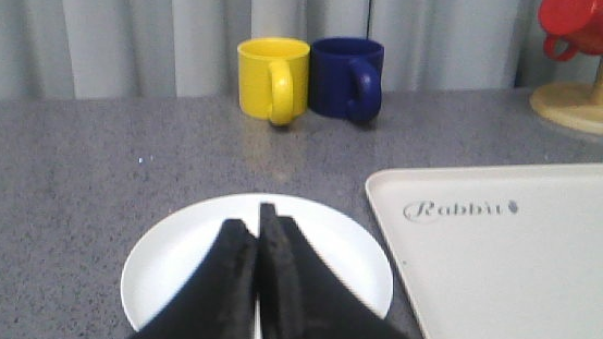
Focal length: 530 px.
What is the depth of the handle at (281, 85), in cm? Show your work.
Physical size ≈ 7.3 cm
Endpoints: (281, 60), (281, 124)
Apparent size = 124 − 60 = 64 px
Distance from the camera = focal length × physical size / apparent size = 530 × 7.3 / 64 = 60.5 cm
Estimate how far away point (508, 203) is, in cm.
46.6
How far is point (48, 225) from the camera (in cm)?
45.9
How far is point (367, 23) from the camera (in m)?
0.694
